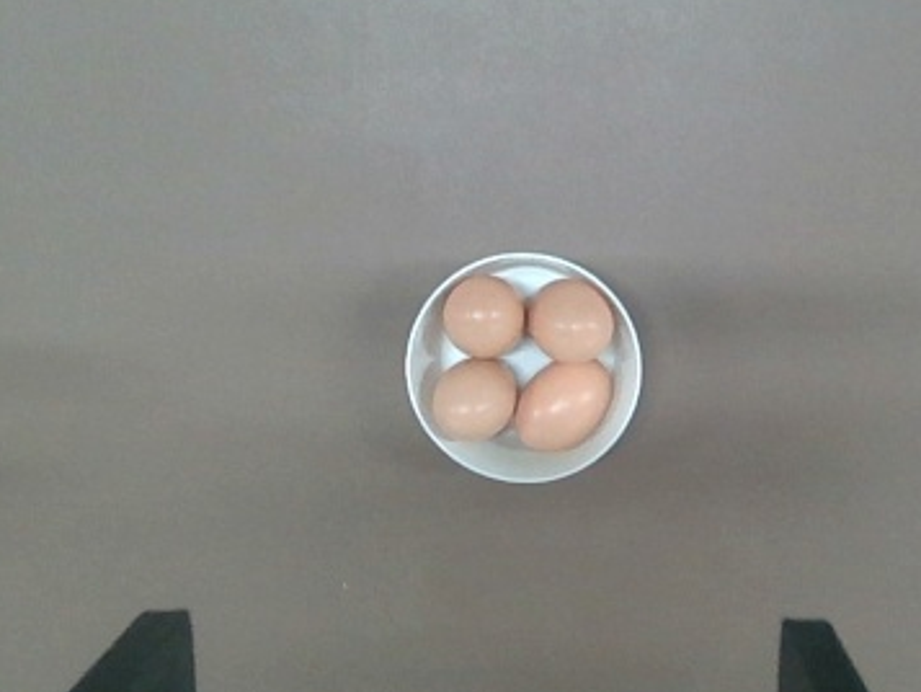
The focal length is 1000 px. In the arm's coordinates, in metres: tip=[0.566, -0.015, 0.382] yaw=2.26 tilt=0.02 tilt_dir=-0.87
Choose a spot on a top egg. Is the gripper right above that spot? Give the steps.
Top egg: at (483, 313)
Spot straight below the gripper: (548, 322)
Offset right in the image ≈ -0.031 m
Offset up in the image ≈ 0.005 m
Image right, in the arm's axes = (cos(yaw), sin(yaw)) = (cos(2.26), sin(2.26)) = (-0.636, 0.772)
Image up, in the arm's axes = (-sin(yaw), cos(yaw)) = (-0.772, -0.636)
Move = offset right · image right + offset up · image up = -0.031 · (-0.636, 0.772) + 0.005 · (-0.772, -0.636) = (0.016, -0.027) m
Goal = tip + move = (0.566, -0.015) + (0.016, -0.027) = (0.582, -0.042) m
Distance to move = √(0.016² + (-0.027)²) = 0.031 m
Lined up (within 0.02 m)? 0.031 ≥ 0.02, so no
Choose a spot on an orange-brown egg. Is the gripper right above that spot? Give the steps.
Orange-brown egg: at (470, 406)
Spot straight below the gripper: (548, 322)
Offset right in the image ≈ -0.039 m
Offset up in the image ≈ -0.041 m
Image right, in the arm's axes = (cos(yaw), sin(yaw)) = (cos(2.26), sin(2.26)) = (-0.636, 0.772)
Image up, in the arm's axes = (-sin(yaw), cos(yaw)) = (-0.772, -0.636)
Move = offset right · image right + offset up · image up = -0.039 · (-0.636, 0.772) + (-0.041) · (-0.772, -0.636) = (0.056, -0.004) m
Goal = tip + move = (0.566, -0.015) + (0.056, -0.004) = (0.622, -0.019) m
Distance to move = √(0.056² + (-0.004)²) = 0.056 m
Lined up (within 0.02 m)? 0.056 ≥ 0.02, so no
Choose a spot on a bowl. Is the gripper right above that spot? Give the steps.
Bowl: at (499, 458)
Spot straight below the gripper: (548, 322)
Offset right in the image ≈ -0.026 m
Offset up in the image ≈ -0.073 m
Image right, in the arm's axes = (cos(yaw), sin(yaw)) = (cos(2.26), sin(2.26)) = (-0.636, 0.772)
Image up, in the arm's axes = (-sin(yaw), cos(yaw)) = (-0.772, -0.636)
Move = offset right · image right + offset up · image up = -0.026 · (-0.636, 0.772) + (-0.073) · (-0.772, -0.636) = (0.073, 0.026) m
Goal = tip + move = (0.566, -0.015) + (0.073, 0.026) = (0.639, 0.011) m
Distance to move = √(0.073² + 0.026²) = 0.077 m
Lined up (within 0.02 m)? 0.077 ≥ 0.02, so no
